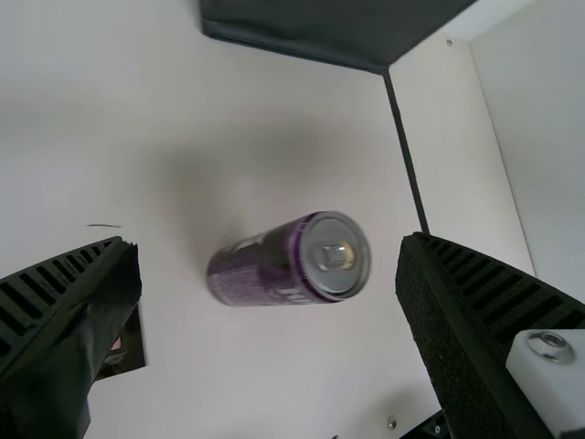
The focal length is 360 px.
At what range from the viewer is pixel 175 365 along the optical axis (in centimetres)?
29.5

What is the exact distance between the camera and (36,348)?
2.68 inches

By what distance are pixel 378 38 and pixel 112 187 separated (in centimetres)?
37.4

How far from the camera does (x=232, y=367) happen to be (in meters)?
0.32

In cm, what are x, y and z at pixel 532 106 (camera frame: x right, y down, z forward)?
(42.6, -19.1, 62.7)

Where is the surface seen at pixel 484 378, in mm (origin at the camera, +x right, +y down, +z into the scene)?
(35, 30, 65)

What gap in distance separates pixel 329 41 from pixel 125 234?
338 mm

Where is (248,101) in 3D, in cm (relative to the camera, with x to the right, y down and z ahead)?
(-4.9, -12.5, 39.6)

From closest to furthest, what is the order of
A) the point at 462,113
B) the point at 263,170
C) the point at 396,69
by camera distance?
the point at 263,170 → the point at 396,69 → the point at 462,113

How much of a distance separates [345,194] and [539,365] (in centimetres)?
39.0

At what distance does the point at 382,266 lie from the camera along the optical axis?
45.7 cm

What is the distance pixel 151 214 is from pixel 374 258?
273mm

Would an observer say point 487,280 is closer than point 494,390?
No

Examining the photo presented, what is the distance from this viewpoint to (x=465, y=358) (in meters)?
0.07

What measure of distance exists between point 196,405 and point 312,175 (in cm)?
26.4

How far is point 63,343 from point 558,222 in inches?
28.97

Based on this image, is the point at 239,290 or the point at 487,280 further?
the point at 239,290

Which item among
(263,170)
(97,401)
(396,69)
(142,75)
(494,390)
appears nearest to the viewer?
(494,390)

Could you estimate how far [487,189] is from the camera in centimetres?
64.7

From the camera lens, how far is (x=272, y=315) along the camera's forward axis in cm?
35.6

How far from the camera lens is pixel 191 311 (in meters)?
0.31

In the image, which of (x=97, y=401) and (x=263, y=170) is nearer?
(x=97, y=401)

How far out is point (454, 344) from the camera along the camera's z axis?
7.6cm
